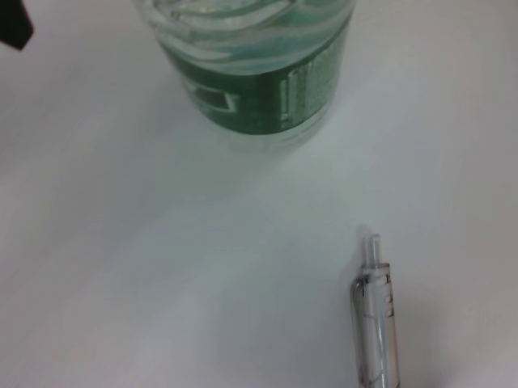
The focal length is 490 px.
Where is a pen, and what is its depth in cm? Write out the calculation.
Pixel: (371, 291)
Edges: (353, 314), (394, 310)
Size in the image = √((394 - 353)² + (314 - 310)²) = 41 px
Actual size ≈ 1.6 cm
Distance from the camera = focal length · actual size / size in the image = 490 · 1.6 / 41 = 19.1 cm
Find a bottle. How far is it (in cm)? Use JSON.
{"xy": [257, 62], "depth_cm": 12.1}
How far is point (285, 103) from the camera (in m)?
0.148
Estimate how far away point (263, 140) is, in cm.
17.9
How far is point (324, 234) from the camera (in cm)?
19.4
